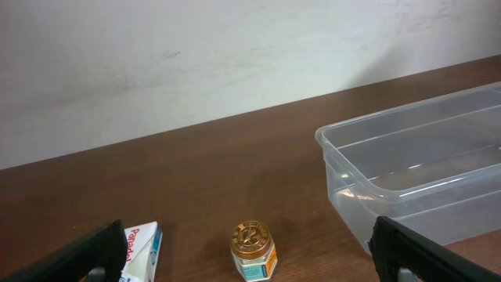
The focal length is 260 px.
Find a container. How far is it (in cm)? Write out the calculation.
Position in the image: (253, 244)
Edges: (233, 256), (274, 246)
Size in pixels = √((274 - 233)² + (256 - 246)²) = 42 px
Actual size ≈ 4.0 cm
Distance = focal length · actual size / size in pixels = 260 · 4.0 / 42 = 24.8 cm
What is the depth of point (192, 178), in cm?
43.0
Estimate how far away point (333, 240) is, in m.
0.282
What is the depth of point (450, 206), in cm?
21.4
